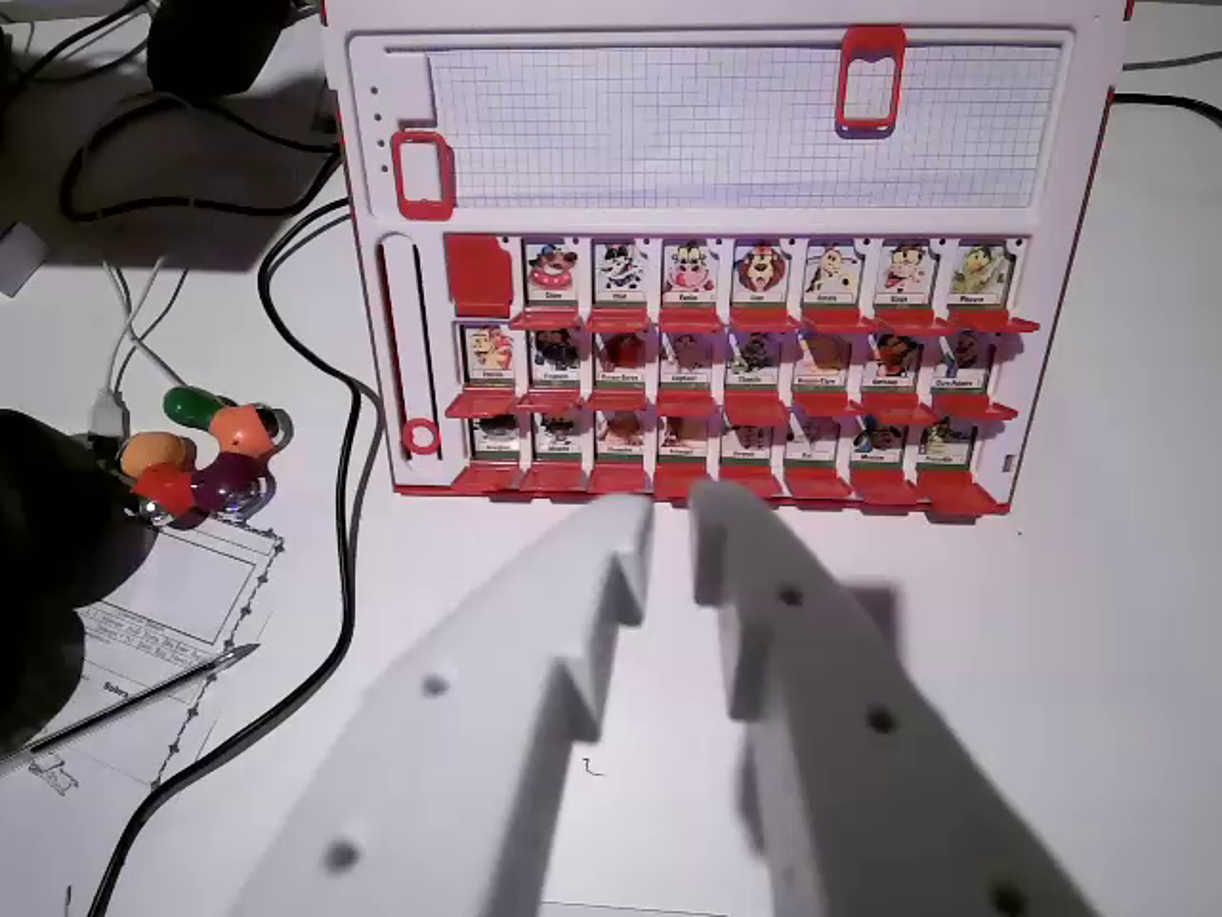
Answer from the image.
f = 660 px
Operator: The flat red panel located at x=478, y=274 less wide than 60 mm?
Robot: Yes.
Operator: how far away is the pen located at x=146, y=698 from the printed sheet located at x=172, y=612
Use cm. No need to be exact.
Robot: 4 cm.
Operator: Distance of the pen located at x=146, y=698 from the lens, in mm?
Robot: 312 mm.
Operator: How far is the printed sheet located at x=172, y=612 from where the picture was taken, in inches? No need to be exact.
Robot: 13 in.
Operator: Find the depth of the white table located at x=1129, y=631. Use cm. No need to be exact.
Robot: 30 cm.
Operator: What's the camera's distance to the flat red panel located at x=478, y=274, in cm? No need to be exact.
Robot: 29 cm.
